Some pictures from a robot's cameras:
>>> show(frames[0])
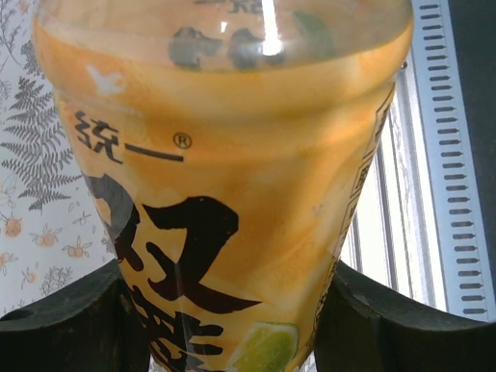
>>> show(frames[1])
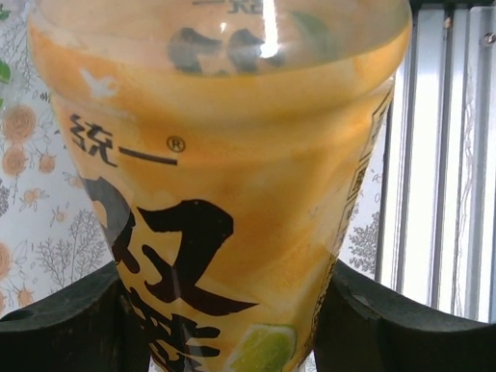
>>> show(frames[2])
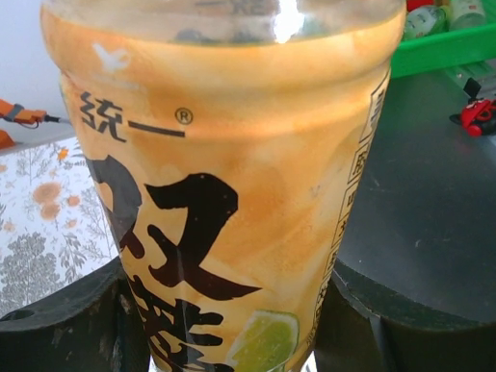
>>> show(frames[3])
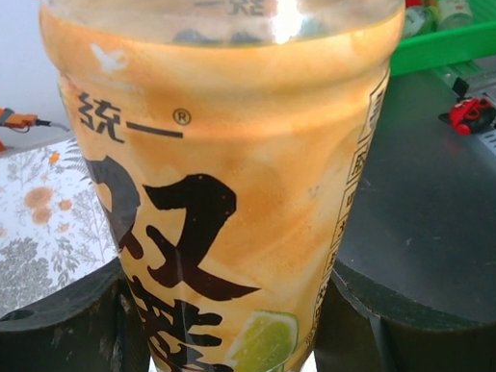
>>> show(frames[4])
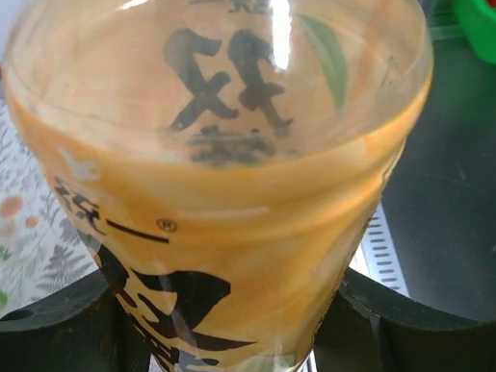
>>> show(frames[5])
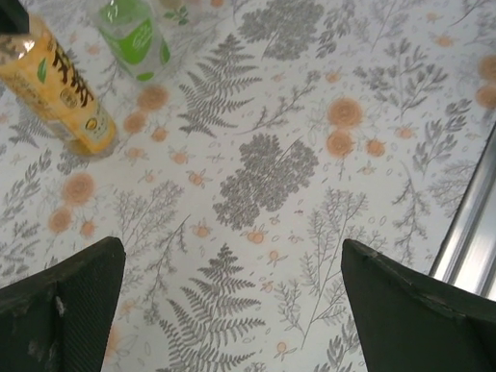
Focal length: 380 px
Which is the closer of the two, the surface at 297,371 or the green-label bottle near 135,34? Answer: The surface at 297,371, it seems.
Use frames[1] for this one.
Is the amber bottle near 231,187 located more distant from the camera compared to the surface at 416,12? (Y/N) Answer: N
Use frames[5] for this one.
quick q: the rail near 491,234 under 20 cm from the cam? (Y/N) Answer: N
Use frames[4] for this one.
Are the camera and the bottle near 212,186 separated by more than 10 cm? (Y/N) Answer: N
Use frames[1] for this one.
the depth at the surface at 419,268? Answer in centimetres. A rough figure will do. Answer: Maybe 33 cm.
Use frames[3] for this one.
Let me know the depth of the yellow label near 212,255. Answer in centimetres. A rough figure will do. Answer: That's 7 cm.
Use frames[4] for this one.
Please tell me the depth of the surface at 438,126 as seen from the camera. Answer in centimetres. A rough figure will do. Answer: Roughly 60 cm.
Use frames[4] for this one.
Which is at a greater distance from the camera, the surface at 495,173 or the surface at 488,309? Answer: Farther: the surface at 495,173
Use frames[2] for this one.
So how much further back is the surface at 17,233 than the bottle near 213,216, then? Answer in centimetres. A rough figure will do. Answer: About 50 cm further away.
